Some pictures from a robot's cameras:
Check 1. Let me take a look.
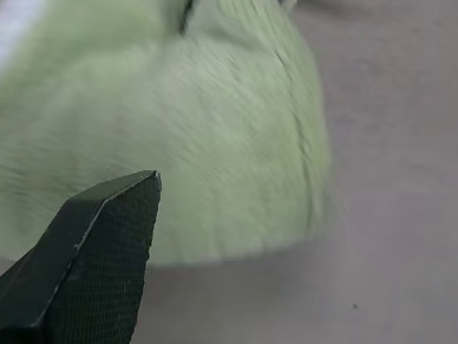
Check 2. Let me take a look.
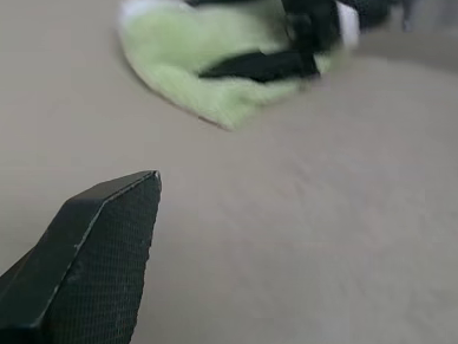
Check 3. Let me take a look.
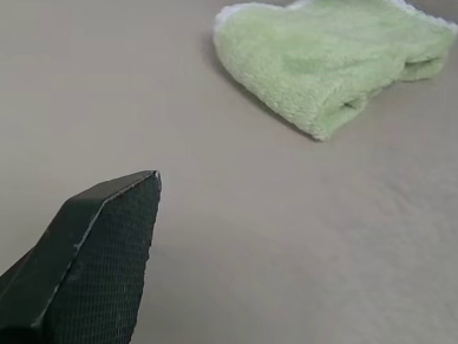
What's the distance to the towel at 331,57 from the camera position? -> 29.6 centimetres
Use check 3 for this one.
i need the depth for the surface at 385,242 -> 22.0 centimetres
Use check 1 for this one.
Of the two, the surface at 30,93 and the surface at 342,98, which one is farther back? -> The surface at 342,98
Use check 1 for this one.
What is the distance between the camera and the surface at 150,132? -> 12.6 centimetres
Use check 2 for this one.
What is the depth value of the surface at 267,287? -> 20.0 centimetres
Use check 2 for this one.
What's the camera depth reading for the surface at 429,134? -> 28.1 centimetres
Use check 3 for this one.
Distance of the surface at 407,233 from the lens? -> 22.5 centimetres
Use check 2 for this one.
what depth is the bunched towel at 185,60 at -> 30.2 centimetres
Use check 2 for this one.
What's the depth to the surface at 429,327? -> 19.4 centimetres
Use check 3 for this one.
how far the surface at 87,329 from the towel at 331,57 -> 26.1 centimetres
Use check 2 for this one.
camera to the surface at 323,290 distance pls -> 20.2 centimetres
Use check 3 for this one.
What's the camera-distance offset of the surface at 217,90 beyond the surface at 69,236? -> 23.6 centimetres
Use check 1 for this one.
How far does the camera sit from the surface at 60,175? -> 12.8 centimetres
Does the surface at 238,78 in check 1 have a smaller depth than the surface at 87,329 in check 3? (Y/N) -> N
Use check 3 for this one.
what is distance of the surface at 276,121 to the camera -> 28.5 centimetres
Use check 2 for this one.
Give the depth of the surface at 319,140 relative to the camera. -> 26.8 centimetres
